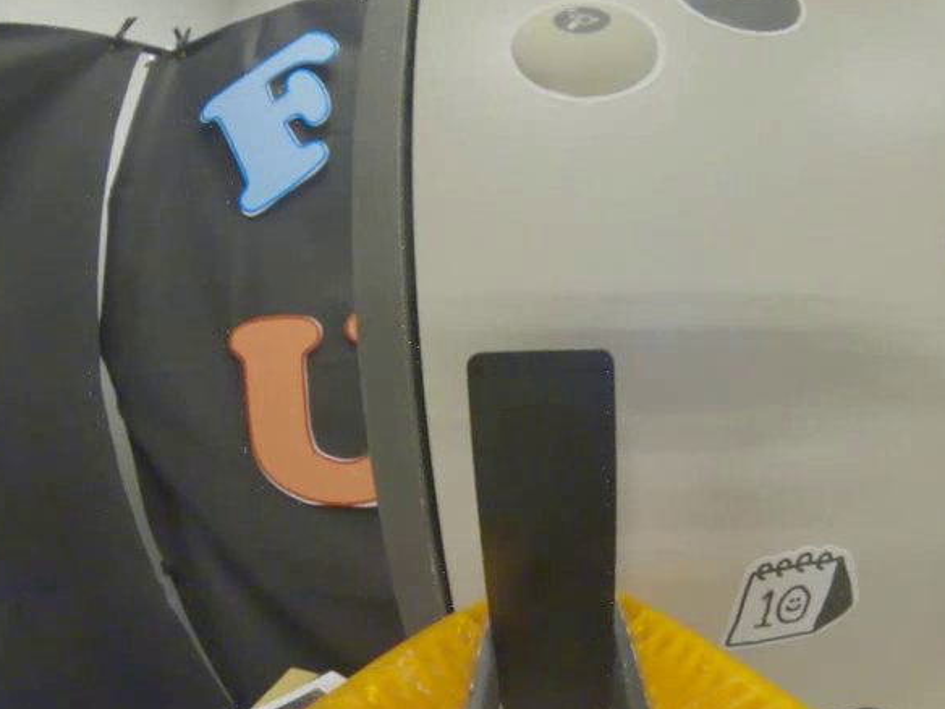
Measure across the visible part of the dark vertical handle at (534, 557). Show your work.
True span ≈ 3.0 cm
Edge pixels: (484, 557), (614, 557)
Span in the image = 614 − 484 = 130 px
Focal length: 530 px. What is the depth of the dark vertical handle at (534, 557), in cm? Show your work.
Depth = focal length × true span ÷ span in the image = 530 × 3.0 ÷ 130 = 12.2 cm
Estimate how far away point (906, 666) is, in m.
0.155
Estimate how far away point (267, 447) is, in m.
0.699
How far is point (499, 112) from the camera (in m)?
0.125
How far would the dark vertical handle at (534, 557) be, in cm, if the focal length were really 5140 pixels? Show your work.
Depth = focal length × true span ÷ span in the image = 5140 × 3.0 ÷ 130 = 118.6 cm
